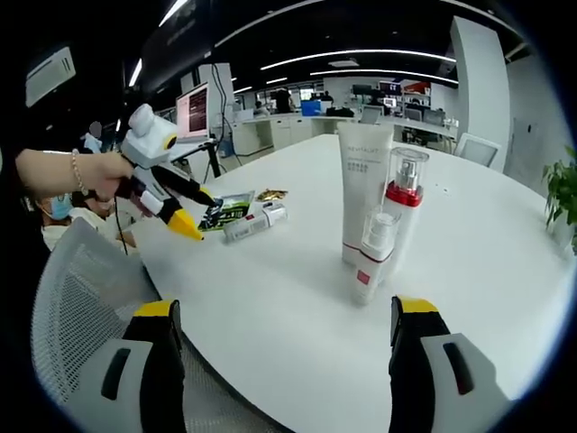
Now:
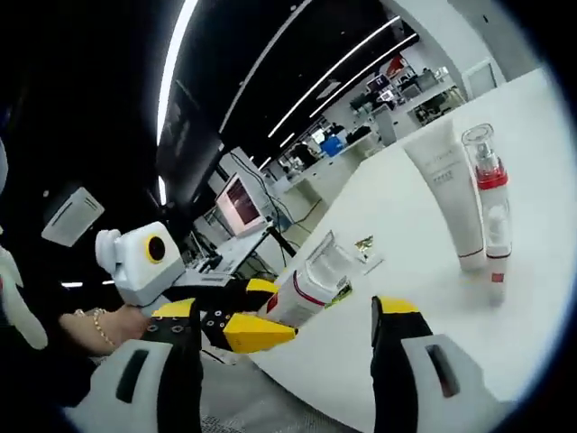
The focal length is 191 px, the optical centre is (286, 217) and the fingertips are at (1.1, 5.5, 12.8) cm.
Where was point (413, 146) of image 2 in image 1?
[347, 128]
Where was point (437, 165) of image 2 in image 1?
[358, 154]
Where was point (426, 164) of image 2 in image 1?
[349, 148]
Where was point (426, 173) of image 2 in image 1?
[345, 155]
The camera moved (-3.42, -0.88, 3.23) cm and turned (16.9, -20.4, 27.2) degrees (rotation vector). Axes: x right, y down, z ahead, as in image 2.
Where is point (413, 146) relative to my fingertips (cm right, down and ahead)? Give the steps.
In image 1: (347, 128)
Lens distortion: too large to triangulate
Depth ~ 14.3 cm
Right of the camera ~ 12.1 cm
Down from the camera ~ -6.7 cm
From the fingertips = (right, down, depth) - fingertips = (12.1, -6.7, 14.3) - (1.1, 5.5, 12.8) = (11.0, -12.2, 1.5) cm
Is that point where the fingertips would close? no
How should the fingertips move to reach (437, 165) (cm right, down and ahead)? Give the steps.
In image 1: (358, 154)
Lens distortion: too large to triangulate
Depth ~ 13.4 cm
Right of the camera ~ 14.4 cm
Down from the camera ~ -4.9 cm
From the fingertips = (right, down, depth) - fingertips = (14.4, -4.9, 13.4) - (1.1, 5.5, 12.8) = (13.3, -10.4, 0.6) cm
Is that point where the fingertips would close? no
